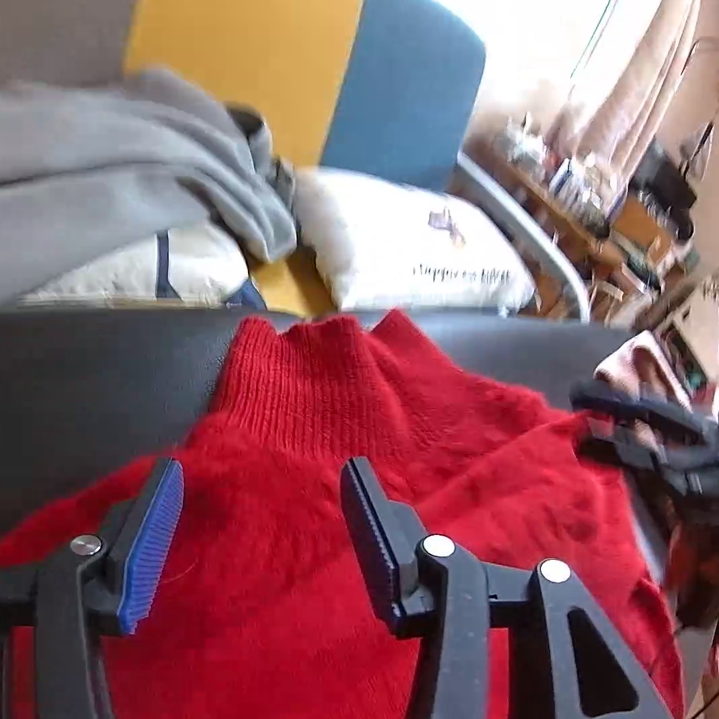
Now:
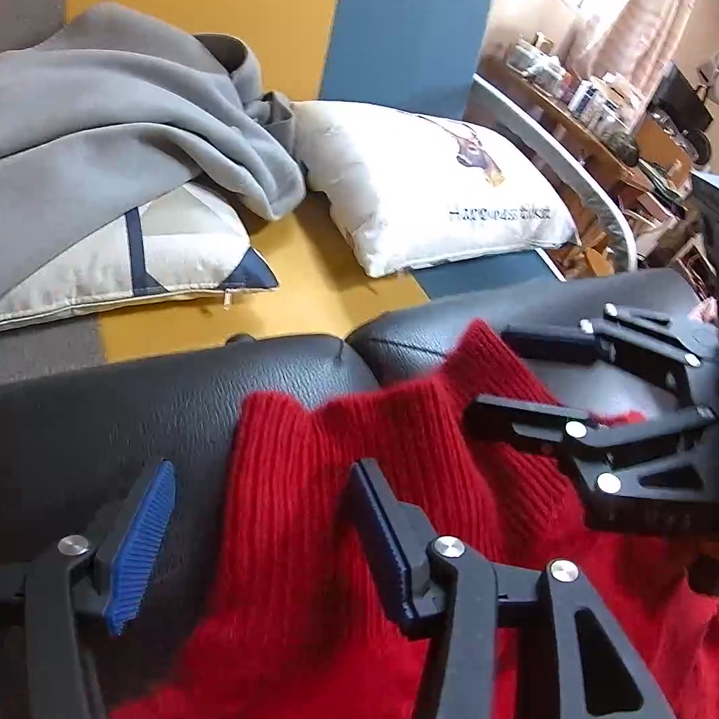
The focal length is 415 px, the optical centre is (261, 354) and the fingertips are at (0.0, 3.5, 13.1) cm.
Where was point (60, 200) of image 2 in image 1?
[108, 215]
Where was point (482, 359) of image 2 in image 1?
[399, 332]
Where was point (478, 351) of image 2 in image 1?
[397, 327]
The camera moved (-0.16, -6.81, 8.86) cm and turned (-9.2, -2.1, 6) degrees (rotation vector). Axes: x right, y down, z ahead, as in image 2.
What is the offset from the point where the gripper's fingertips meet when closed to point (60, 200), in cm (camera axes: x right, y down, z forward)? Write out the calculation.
Match in image 1: (108, 215)
Lens distortion: too large to triangulate
Estimated depth ≈ 27.4 cm
Right of the camera ≈ -15.3 cm
Down from the camera ≈ -11.8 cm
Offset = (right, down, depth) - fingertips = (-15.3, -11.8, 27.4) - (0.0, 3.5, 13.1) = (-15.3, -15.3, 14.3) cm
Would closing now pinch that exact spot? no
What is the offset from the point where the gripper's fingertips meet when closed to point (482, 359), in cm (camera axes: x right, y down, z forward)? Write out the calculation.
Match in image 1: (399, 332)
Lens distortion: noticeable, but triangulation still works here
Without the rotation = (399, 332) rotated by (9.2, 2.1, -6) degrees = (413, 248)
Shift in y = 248 - 359 = -111 px
Pixels from centre = 248 - 354 = -106 px
Depth = (focal length * move down - pixels from centre * move ahead) / shift = (415 * (-6.81) - (-106) * 8.86) / (-111) = (-2826.15 - (-939.16)) / (-111) = -1886.99 / (-111) = 17.0 cm
Right of the camera ≈ 10.1 cm
Down from the camera ≈ 0.2 cm
Offset = (right, down, depth) - fingertips = (10.1, 0.2, 17.0) - (0.0, 3.5, 13.1) = (10.1, -3.3, 3.9) cm
Would closing now pinch that exact spot? no
